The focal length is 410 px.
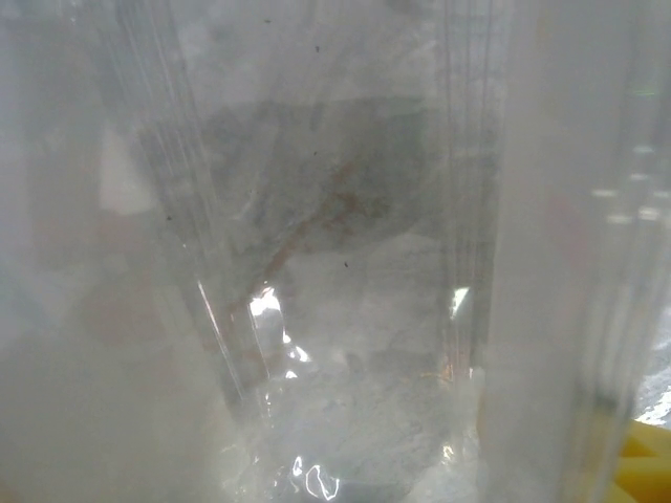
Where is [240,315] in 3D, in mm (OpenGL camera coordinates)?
(-25, -17, -108)

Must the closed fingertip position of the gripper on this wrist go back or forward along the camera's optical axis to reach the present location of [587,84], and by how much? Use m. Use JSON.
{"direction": "back", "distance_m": 0.018}

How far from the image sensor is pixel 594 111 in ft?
0.253

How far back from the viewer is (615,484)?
5.6 cm

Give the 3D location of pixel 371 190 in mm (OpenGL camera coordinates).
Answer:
(8, 13, -89)

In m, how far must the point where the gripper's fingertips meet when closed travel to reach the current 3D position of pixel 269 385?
0.030

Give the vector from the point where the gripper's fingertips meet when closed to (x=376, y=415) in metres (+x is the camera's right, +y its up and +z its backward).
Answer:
(0.010, -0.010, -0.020)

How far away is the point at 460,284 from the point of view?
0.308 feet

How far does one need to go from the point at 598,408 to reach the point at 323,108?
0.098 metres

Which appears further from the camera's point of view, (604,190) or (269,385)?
(269,385)

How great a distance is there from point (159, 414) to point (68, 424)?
82mm

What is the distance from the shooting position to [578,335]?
0.310 feet

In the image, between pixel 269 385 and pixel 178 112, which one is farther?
pixel 269 385

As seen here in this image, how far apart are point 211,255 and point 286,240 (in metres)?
0.021

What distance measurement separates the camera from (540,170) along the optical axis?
0.082 meters

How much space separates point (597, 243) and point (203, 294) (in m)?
0.093

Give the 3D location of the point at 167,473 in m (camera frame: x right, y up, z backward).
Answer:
(-0.031, -0.040, -0.073)

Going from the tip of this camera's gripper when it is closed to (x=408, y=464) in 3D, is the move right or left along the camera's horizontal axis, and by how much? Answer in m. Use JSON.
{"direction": "right", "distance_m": 0.020}

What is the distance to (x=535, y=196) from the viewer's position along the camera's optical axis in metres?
0.084

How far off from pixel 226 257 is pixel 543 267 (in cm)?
7.4

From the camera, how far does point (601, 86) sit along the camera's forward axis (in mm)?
76

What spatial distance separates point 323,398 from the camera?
11.4cm

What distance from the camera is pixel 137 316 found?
11.3 cm

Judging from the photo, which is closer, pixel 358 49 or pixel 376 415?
pixel 358 49

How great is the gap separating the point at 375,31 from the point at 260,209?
44 millimetres
